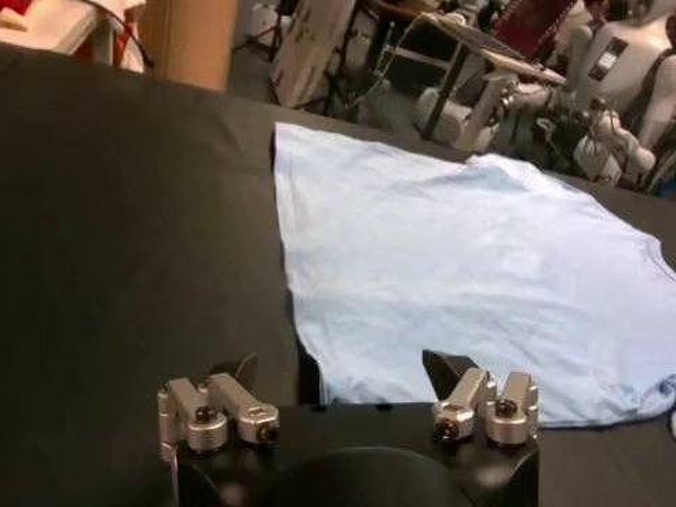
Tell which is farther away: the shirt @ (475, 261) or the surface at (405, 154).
the surface at (405, 154)

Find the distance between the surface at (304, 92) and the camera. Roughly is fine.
around 2.56 m

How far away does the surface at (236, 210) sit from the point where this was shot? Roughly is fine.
around 0.42 m

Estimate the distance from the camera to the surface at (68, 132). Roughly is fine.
around 0.43 m

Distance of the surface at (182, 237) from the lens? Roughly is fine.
around 0.37 m

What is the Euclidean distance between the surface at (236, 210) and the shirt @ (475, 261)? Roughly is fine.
around 0.25 m

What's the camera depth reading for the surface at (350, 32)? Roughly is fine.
around 2.23 m

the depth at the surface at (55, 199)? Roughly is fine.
around 0.36 m

